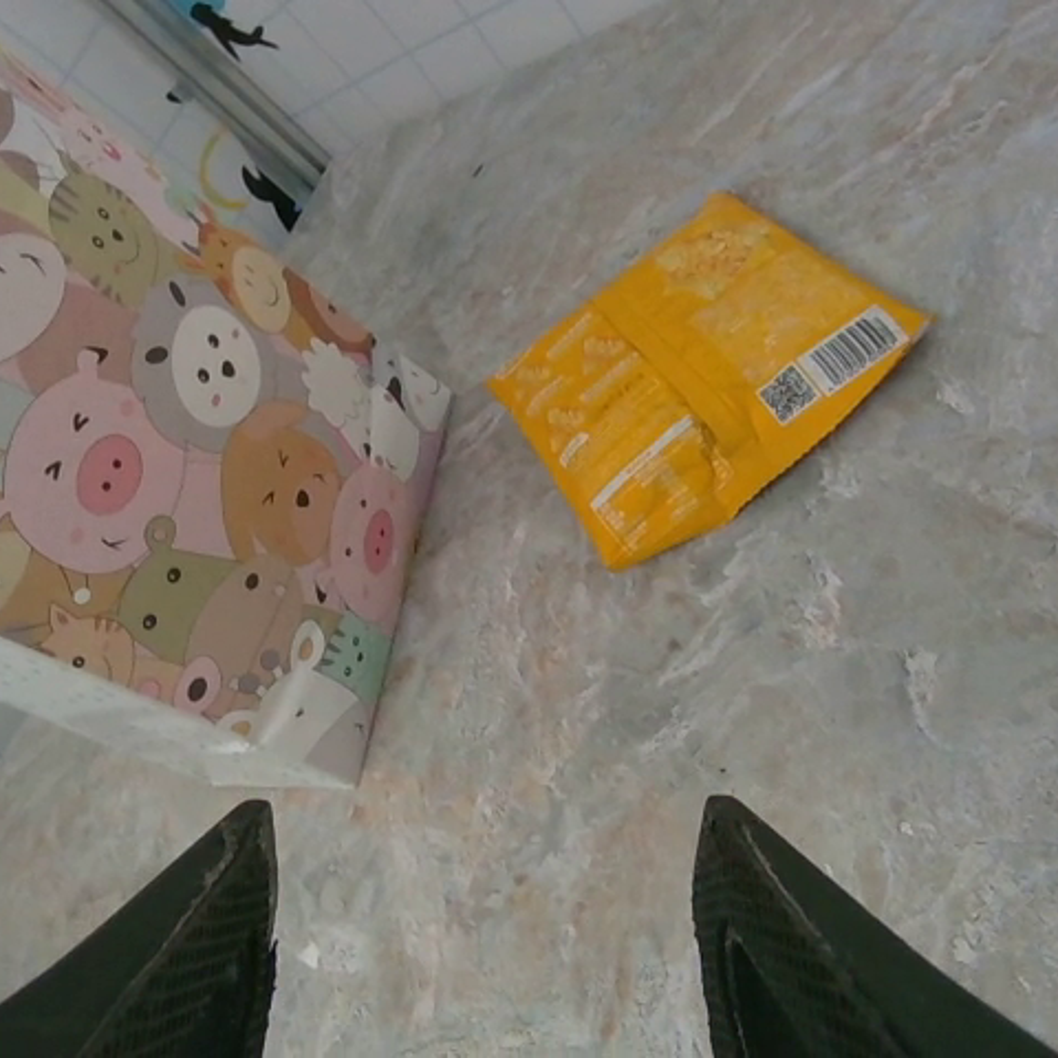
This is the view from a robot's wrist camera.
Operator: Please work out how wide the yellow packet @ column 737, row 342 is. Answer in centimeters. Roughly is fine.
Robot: About 13cm across.
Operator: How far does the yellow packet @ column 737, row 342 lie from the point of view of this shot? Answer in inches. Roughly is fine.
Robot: Looks like 12in.
